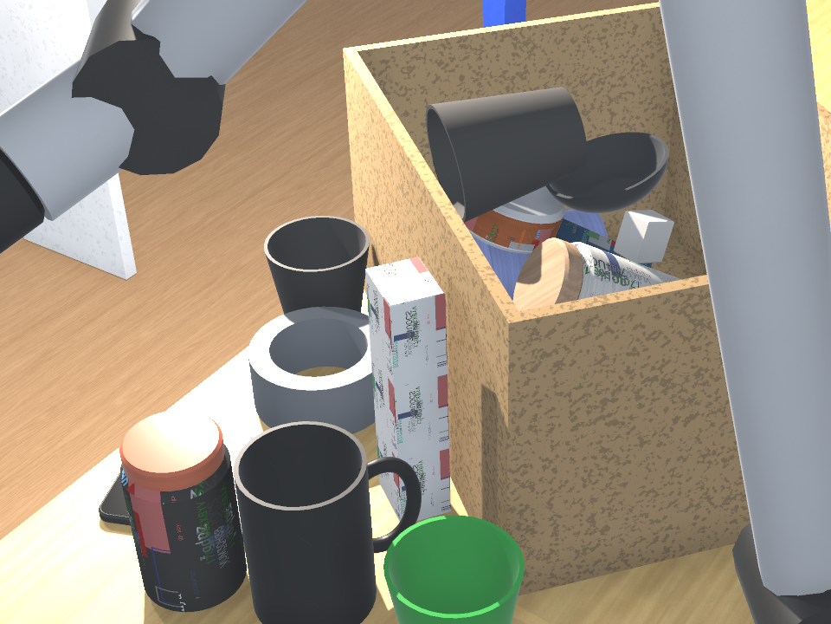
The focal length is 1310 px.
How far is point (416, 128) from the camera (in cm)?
109.3
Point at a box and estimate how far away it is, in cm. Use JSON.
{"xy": [410, 380], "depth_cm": 84.3}
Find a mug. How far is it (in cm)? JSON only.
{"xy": [318, 540], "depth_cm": 78.0}
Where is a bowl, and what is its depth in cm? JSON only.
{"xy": [614, 173], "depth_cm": 107.0}
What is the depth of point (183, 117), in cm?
51.6
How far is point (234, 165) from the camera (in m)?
3.16
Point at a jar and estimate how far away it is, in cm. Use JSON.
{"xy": [183, 510], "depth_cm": 79.6}
